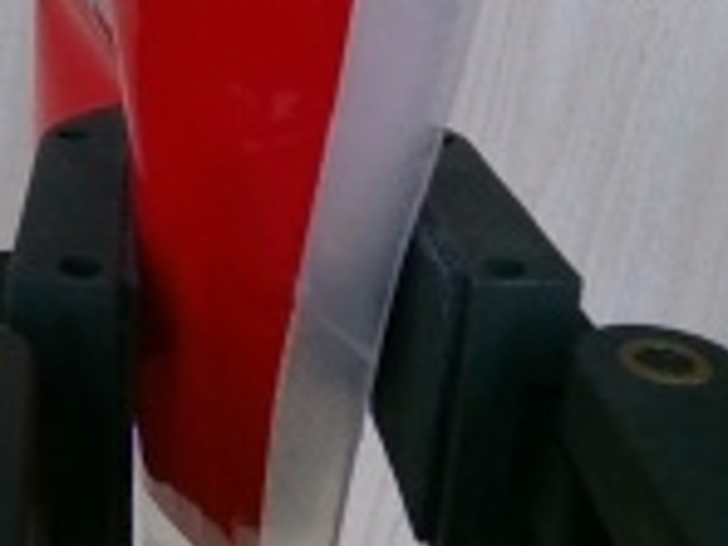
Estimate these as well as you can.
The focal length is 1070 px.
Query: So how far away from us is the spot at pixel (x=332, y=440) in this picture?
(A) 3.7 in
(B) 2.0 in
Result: (A)
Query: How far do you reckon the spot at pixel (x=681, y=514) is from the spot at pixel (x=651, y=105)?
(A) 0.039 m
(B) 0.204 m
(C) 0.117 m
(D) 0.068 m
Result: (B)
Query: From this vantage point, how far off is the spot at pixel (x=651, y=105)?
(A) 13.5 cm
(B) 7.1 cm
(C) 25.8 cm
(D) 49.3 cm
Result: (C)
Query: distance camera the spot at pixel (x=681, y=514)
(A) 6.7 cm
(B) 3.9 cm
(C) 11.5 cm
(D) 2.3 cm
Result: (A)
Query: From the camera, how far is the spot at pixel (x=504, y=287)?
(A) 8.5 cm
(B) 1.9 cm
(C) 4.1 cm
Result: (A)
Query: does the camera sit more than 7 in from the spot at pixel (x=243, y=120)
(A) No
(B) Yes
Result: (A)
